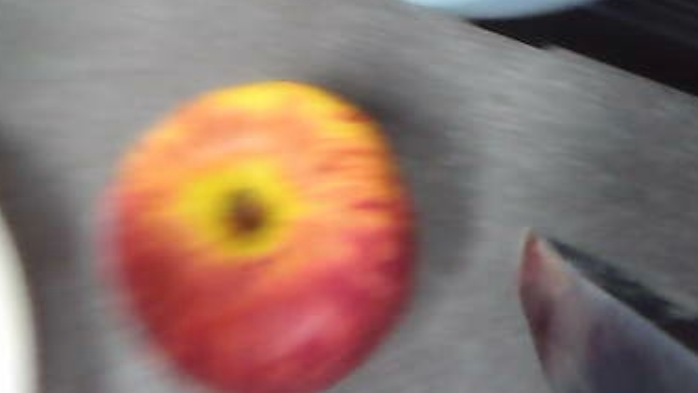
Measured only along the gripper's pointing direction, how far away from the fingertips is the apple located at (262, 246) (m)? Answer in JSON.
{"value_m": 0.030}
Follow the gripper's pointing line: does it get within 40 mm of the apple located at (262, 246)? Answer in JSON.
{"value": true}
